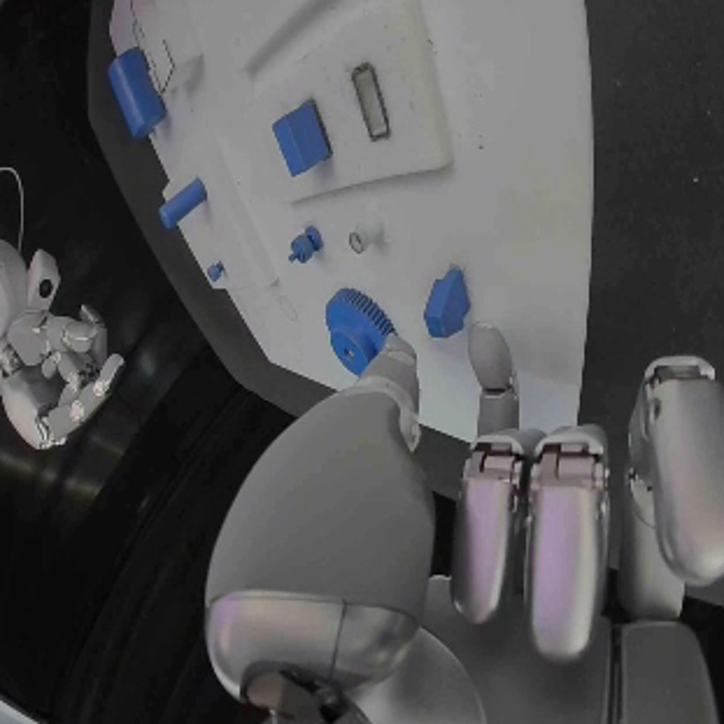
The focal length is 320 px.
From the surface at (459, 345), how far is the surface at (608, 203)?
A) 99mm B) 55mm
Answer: A
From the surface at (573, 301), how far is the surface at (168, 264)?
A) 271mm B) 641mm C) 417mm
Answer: B
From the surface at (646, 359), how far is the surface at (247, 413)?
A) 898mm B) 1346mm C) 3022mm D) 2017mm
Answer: B
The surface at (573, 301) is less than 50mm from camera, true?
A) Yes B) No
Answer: B
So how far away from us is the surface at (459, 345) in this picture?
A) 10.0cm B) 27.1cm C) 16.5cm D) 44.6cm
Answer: C
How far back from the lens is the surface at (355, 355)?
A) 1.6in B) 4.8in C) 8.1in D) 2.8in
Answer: C
